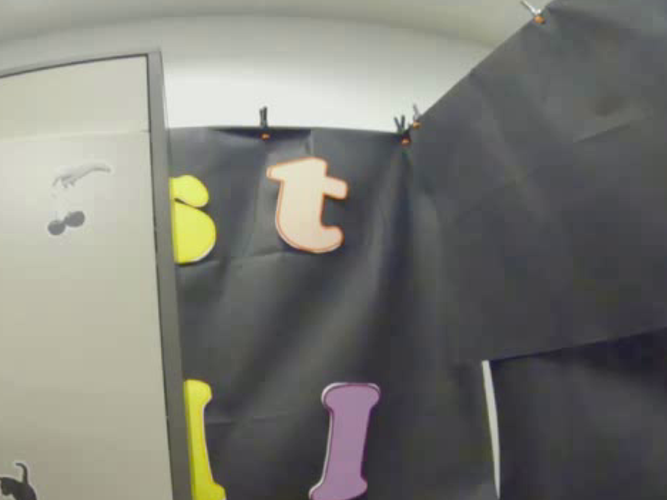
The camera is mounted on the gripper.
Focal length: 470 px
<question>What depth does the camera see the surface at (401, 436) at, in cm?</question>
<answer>89.6 cm</answer>
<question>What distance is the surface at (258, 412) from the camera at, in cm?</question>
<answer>81.8 cm</answer>
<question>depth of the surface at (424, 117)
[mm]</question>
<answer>1107 mm</answer>
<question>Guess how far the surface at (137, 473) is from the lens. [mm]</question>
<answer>303 mm</answer>
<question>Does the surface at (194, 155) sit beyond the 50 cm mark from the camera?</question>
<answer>yes</answer>
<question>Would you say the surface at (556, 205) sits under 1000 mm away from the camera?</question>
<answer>yes</answer>
